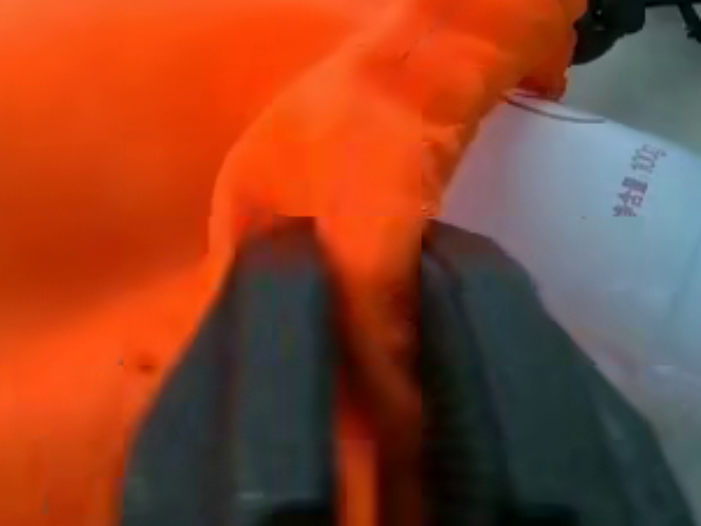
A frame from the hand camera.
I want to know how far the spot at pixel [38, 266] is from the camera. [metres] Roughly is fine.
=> Somewhere near 0.11 metres.
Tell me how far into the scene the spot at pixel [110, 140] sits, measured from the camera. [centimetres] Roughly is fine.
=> Around 11 centimetres.
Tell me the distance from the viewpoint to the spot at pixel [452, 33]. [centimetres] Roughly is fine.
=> The camera is 12 centimetres from the spot at pixel [452, 33].
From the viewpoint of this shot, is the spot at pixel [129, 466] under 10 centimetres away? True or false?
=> True
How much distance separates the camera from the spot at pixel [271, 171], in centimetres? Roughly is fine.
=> About 10 centimetres.
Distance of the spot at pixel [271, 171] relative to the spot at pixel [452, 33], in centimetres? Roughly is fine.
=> Somewhere around 4 centimetres.
